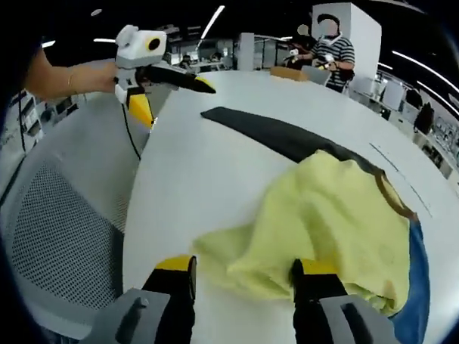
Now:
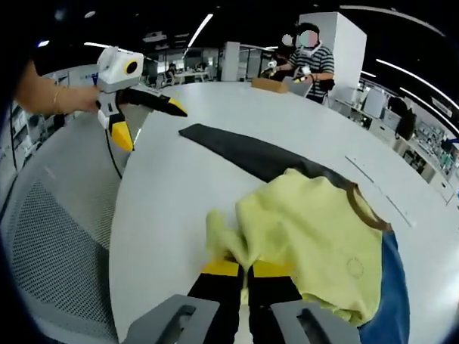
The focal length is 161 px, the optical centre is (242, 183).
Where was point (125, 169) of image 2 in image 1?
[144, 150]
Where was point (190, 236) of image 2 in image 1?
[218, 216]
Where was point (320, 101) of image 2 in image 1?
[341, 91]
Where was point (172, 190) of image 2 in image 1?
[197, 169]
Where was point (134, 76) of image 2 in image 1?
[157, 54]
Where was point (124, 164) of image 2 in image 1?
[143, 145]
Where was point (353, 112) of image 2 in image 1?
[372, 103]
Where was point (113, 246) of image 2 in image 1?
[130, 229]
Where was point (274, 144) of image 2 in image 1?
[300, 127]
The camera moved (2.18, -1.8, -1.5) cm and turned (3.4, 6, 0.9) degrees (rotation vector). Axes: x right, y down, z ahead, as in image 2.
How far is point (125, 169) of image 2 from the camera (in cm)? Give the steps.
In image 1: (144, 150)
Lens distortion: too large to triangulate
Depth ≈ 29.0 cm
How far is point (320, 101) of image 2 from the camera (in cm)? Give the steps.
In image 1: (341, 91)
Lens distortion: too large to triangulate
Depth ≈ 127.7 cm
